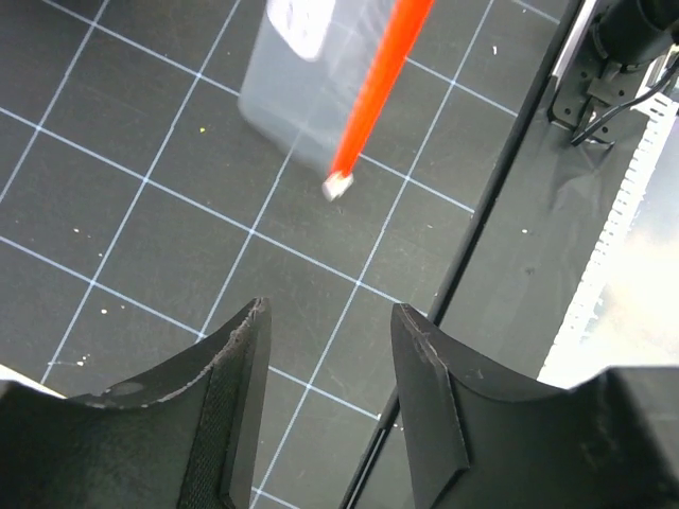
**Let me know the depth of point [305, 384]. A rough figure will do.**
38 cm.

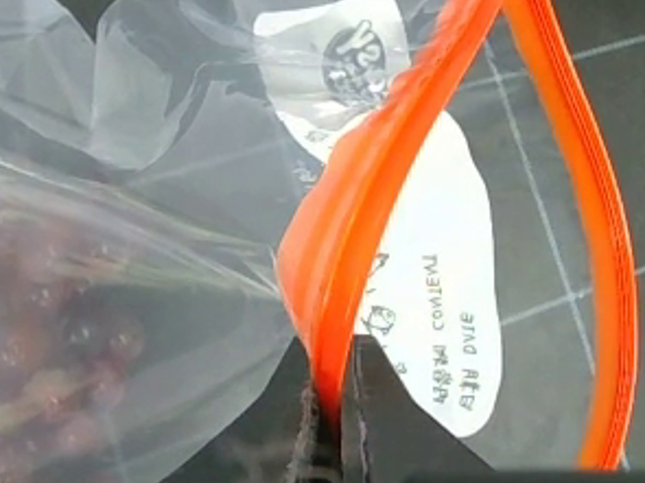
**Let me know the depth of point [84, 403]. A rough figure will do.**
33 cm.

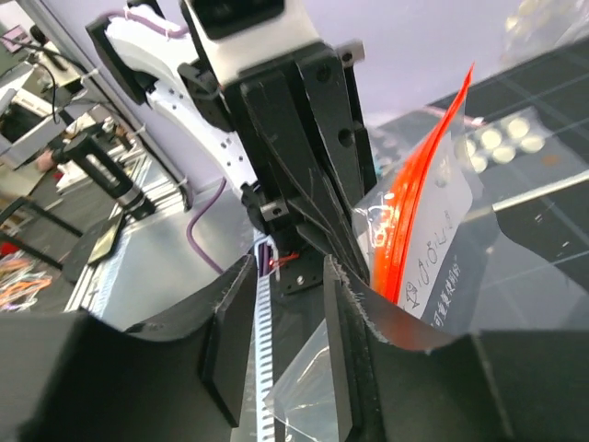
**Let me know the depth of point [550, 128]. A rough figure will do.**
54 cm.

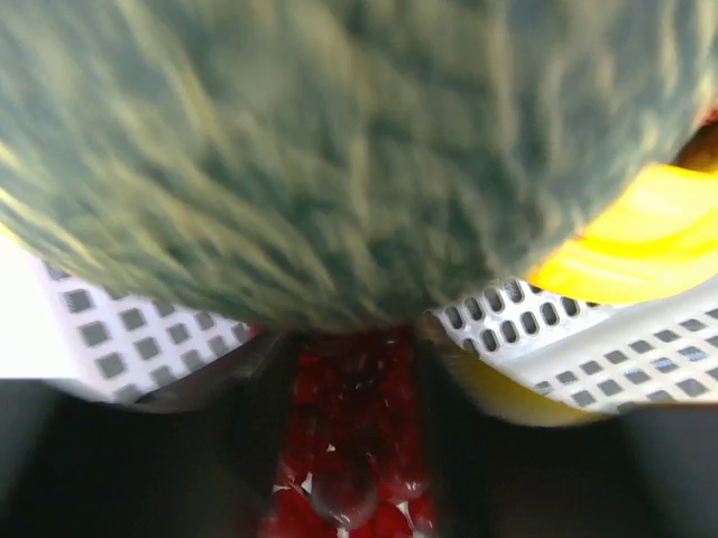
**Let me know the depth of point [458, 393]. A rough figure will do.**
8 cm.

